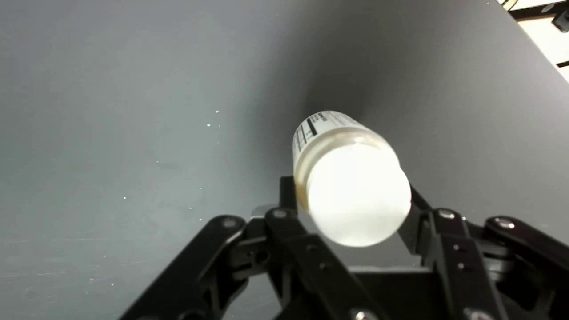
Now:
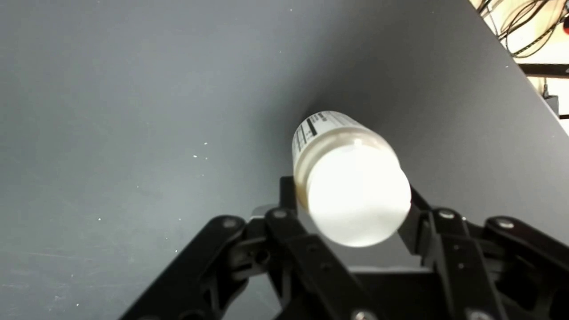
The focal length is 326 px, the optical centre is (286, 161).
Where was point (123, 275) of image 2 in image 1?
[154, 250]
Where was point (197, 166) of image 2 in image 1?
[211, 135]
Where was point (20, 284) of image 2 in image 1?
[56, 272]
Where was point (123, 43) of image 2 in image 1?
[129, 23]
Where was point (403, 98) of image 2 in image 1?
[396, 46]
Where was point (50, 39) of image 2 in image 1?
[59, 28]
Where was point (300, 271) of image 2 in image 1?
on the gripper
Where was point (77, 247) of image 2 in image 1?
[106, 228]
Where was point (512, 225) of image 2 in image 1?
on the gripper
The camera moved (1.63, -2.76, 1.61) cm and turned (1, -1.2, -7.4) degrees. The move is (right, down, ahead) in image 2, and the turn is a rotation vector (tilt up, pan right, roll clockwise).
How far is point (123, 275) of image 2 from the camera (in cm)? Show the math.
In image 1: (154, 250)
Lens distortion: small
Corrected for the turn = (154, 250) rotated by (-1, 1.2, 7.4) degrees = (151, 238)
Parallax in y = 238 - 275 = -37 px
Pixels from centre = 238 - 161 = 77 px
Depth = (focal length · move down - pixels from centre · move ahead) / parallax = (326 · (-2.76) - 77 · 1.61) / (-37) = (-899.76 - 123.97) / (-37) = -1023.73 / (-37) = 27.7 cm
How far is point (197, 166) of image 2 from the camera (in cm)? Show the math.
In image 1: (211, 135)
Lens distortion: small
Corrected for the turn = (211, 135) rotated by (-1, 1.2, 7.4) degrees = (222, 132)
Parallax in y = 132 - 166 = -34 px
Pixels from centre = 132 - 161 = -29 px
Depth = (focal length · move down - pixels from centre · move ahead) / parallax = (326 · (-2.76) - (-29) · 1.61) / (-34) = (-899.76 - (-46.69)) / (-34) = -853.07 / (-34) = 25.1 cm
